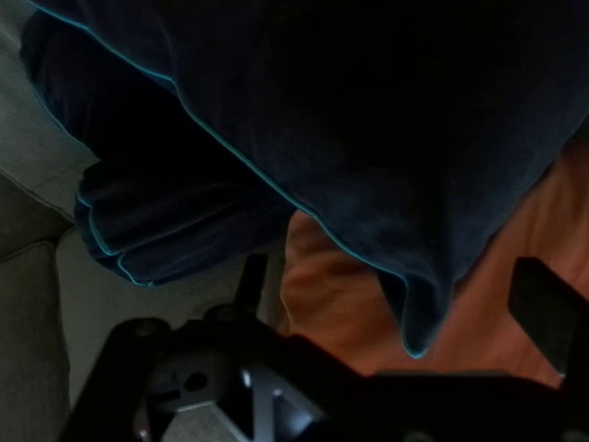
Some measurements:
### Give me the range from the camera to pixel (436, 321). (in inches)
10.5 inches.

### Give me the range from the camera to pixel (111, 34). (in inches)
11.9 inches.

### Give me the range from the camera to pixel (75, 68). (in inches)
17.8 inches.

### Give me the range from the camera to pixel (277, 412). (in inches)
3.9 inches.

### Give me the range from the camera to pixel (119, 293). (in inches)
25.6 inches.

